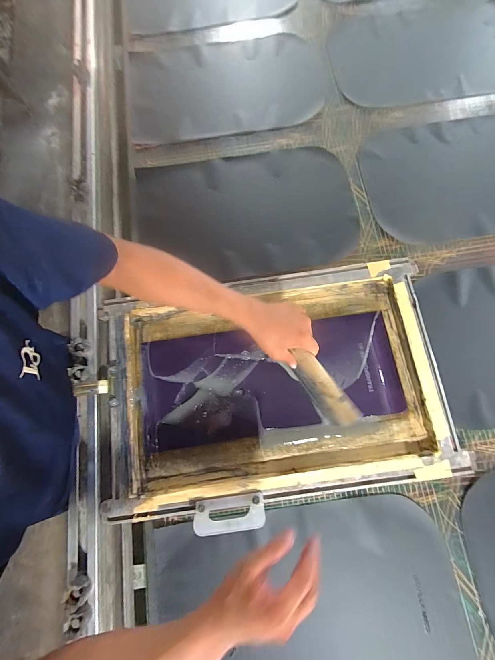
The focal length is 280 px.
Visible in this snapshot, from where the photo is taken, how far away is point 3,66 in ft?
5.090

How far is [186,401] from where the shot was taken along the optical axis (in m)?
0.563

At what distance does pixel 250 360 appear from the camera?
577mm

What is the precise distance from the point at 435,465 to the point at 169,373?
52.5 cm

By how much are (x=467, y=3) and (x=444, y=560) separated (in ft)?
4.718

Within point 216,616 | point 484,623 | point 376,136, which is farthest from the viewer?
point 376,136

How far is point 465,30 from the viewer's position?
78.8 centimetres

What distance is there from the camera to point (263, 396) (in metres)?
0.561

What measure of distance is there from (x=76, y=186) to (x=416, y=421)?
882mm

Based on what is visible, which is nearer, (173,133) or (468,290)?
(468,290)

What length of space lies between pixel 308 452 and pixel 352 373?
0.583 ft

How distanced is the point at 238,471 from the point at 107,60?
1213 mm

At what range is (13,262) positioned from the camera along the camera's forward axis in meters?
0.245

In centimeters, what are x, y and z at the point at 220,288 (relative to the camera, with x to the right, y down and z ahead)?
(-3.9, -6.0, 40.3)

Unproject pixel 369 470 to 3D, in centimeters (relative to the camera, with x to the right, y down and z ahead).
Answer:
(21.8, 25.2, 50.0)

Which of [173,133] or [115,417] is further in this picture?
[173,133]

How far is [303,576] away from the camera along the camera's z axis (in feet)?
1.033

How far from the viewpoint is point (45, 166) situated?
164.4cm

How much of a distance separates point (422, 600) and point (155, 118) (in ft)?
3.915

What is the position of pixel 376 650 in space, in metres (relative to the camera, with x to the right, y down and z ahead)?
(0.211, 0.525, 0.457)

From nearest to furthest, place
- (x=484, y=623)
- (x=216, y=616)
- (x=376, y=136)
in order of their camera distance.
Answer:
(x=216, y=616) → (x=484, y=623) → (x=376, y=136)

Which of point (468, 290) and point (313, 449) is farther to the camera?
point (468, 290)

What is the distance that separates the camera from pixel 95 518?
506 millimetres
